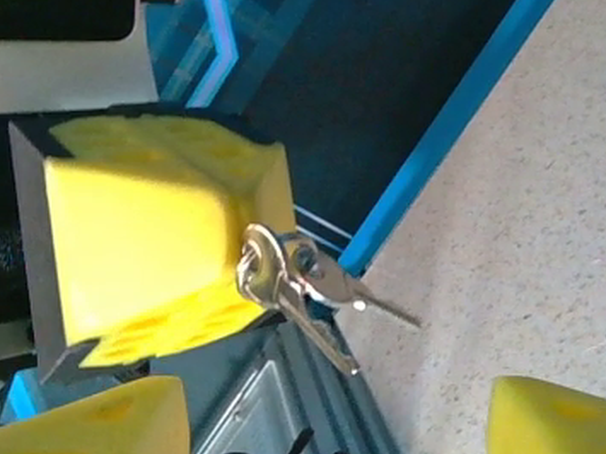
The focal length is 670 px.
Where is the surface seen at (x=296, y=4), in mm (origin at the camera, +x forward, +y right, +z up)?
(615, -6, 210)

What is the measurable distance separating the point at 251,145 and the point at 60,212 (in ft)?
0.140

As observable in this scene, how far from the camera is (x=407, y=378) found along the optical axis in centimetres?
53.0

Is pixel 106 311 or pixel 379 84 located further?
pixel 379 84

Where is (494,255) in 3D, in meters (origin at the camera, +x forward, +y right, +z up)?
(0.505, 0.145, -0.021)

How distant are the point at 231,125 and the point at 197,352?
61.4cm

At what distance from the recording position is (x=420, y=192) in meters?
0.631

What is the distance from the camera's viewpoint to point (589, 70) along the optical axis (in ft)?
1.639

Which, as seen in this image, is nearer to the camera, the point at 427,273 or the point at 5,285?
the point at 5,285

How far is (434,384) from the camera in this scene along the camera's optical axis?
500 millimetres

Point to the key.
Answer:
[311, 292]

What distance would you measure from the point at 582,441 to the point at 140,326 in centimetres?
7.9

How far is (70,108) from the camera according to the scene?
0.181 metres

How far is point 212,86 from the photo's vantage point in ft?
2.072

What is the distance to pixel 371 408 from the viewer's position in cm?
55.0

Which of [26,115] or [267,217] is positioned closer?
[267,217]

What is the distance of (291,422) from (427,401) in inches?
7.38

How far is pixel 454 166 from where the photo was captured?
0.601 meters
